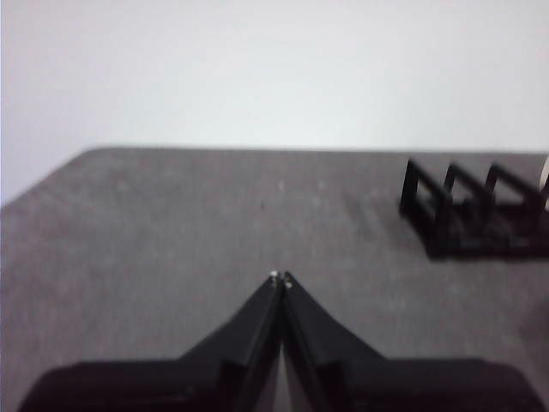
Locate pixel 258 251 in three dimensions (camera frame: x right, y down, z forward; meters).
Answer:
(-0.024, 0.050, 0.427)

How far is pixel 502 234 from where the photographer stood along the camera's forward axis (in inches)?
16.98

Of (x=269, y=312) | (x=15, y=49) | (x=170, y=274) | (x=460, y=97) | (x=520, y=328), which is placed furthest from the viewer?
(x=460, y=97)

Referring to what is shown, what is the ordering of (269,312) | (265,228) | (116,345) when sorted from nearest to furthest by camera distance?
(269,312) < (116,345) < (265,228)

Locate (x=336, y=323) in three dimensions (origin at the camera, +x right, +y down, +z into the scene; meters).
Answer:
(0.014, 0.028, 0.095)

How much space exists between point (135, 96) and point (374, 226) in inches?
19.79

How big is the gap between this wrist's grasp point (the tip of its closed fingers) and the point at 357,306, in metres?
0.24

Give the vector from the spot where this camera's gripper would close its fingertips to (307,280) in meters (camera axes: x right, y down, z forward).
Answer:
(0.027, 0.046, 0.252)

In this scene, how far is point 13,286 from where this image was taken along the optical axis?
365 millimetres

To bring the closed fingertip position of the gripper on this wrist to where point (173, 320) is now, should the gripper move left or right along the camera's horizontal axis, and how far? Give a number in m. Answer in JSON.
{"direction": "left", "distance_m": 0.090}

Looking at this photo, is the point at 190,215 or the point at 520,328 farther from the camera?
the point at 190,215

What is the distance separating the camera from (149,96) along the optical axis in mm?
721

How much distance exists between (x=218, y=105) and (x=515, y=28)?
56.7 centimetres

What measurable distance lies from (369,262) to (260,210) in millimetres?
167

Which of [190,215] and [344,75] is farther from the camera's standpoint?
[344,75]

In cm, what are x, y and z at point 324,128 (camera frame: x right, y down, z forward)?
(8.6, -15.4, 76.4)

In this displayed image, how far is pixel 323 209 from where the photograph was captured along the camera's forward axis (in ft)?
1.74

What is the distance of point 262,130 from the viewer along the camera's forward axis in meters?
0.76

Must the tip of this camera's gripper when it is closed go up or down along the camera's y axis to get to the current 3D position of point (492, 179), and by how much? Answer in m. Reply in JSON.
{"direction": "up", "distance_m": 0.061}

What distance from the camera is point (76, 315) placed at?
33.3cm

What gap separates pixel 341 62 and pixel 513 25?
1.062 ft

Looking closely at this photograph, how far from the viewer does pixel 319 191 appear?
0.58 meters

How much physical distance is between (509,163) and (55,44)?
0.85 metres

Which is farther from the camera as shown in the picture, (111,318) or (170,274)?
(170,274)

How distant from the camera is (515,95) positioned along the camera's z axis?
30.40 inches

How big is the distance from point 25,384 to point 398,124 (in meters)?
0.71

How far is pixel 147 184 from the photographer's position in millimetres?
585
